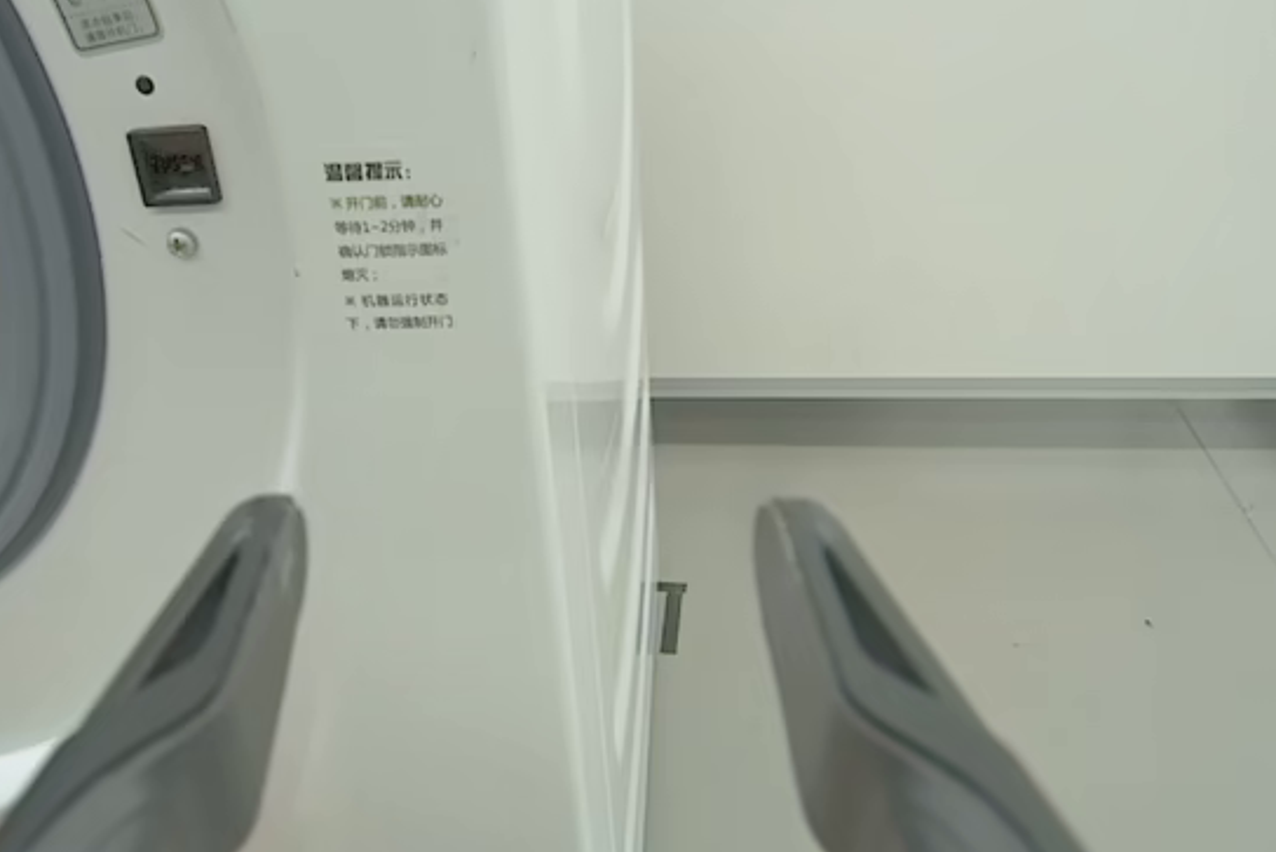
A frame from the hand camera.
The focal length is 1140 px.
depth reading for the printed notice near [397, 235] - 27.3 cm
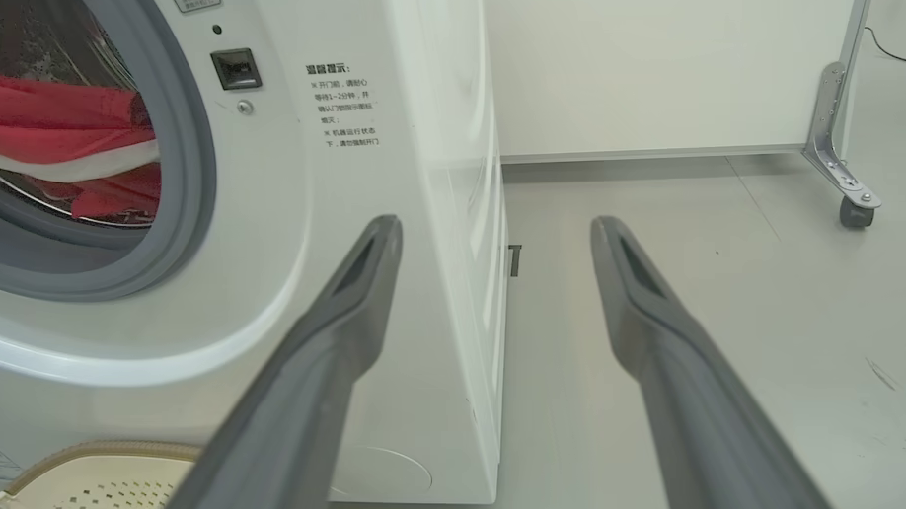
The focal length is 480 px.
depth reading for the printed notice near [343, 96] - 23.1 cm
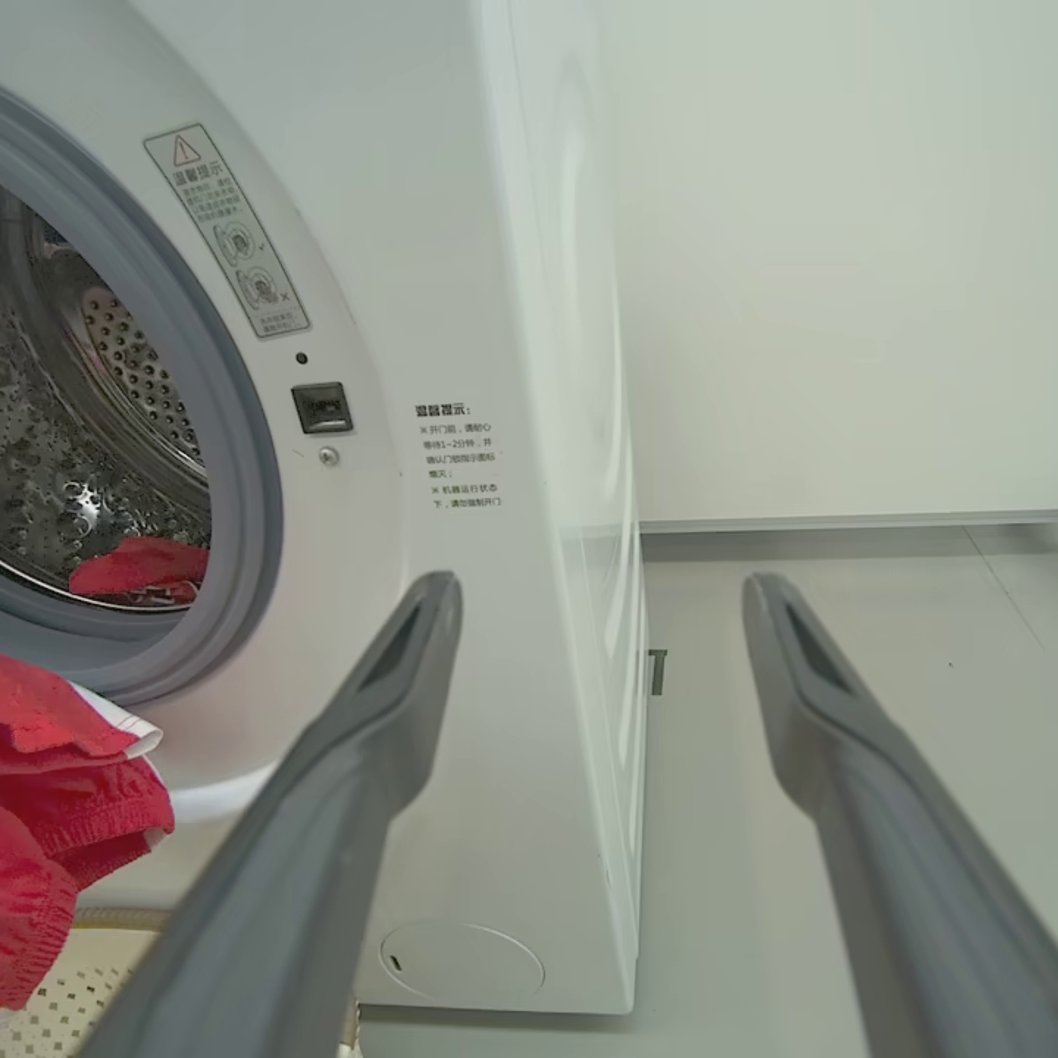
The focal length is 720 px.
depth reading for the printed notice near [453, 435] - 27.0 cm
